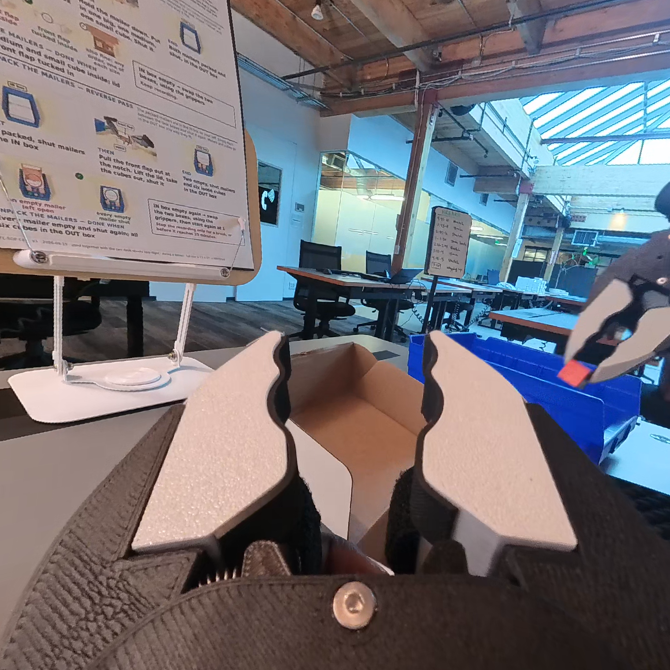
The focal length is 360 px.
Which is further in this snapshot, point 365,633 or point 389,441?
point 389,441

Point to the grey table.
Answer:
[26, 510]

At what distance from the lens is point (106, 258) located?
1.331 feet

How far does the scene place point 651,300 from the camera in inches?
12.52

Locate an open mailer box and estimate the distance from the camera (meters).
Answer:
(347, 400), 0.336 meters

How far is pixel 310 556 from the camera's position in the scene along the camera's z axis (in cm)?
16.3

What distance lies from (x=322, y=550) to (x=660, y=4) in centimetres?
503.3

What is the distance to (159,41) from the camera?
1.532ft

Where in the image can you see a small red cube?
[573, 373]

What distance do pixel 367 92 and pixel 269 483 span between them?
6118 millimetres

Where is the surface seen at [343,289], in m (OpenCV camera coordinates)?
(0.081, -0.327, 2.770)

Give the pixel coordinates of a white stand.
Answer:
(120, 265)

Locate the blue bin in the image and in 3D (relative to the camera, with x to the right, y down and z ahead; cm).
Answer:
(530, 382), at (24.2, 6.1, 41.7)

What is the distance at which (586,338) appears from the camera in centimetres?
33.2

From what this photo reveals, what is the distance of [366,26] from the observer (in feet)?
14.429

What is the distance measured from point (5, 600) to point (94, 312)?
199.4 centimetres

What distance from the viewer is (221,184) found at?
0.518 metres

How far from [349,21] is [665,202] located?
5.385m

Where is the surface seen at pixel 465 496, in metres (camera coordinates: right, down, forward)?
(0.025, 0.031, 0.064)

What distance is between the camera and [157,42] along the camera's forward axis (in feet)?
1.528

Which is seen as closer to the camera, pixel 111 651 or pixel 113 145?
pixel 111 651

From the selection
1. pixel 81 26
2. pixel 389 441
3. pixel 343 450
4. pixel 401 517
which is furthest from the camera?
pixel 81 26
